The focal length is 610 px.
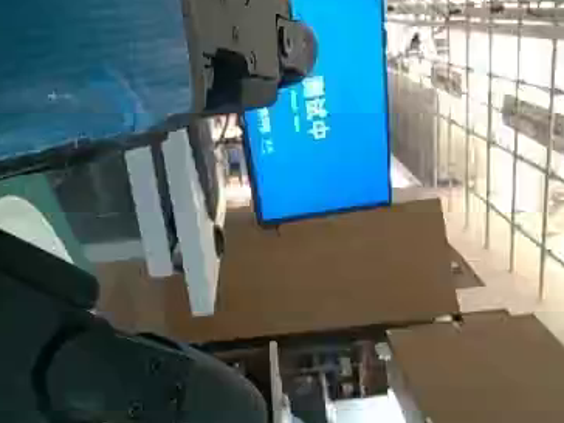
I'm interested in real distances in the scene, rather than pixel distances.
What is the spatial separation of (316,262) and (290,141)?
84.55 inches

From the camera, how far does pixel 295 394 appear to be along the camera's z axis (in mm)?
3299

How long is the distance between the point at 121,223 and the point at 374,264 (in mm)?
2316

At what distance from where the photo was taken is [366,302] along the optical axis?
11.552ft

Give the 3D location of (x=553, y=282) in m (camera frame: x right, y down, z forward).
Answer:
(1.810, 0.489, 4.264)

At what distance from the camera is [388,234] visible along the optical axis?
3.69 m

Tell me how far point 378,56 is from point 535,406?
2029mm

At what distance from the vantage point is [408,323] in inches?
138.28

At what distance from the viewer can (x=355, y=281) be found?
11.671ft

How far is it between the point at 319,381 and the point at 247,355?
1.426 ft

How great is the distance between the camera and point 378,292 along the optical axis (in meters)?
3.56

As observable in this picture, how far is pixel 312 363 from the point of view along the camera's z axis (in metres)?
3.43

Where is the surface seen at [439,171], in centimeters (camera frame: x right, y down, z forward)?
(126.8, -31.6, 519.3)

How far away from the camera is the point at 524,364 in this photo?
9.988 feet

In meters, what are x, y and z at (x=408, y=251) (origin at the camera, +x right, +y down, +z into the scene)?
(0.732, 0.244, 3.672)

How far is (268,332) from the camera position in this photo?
3.38 metres
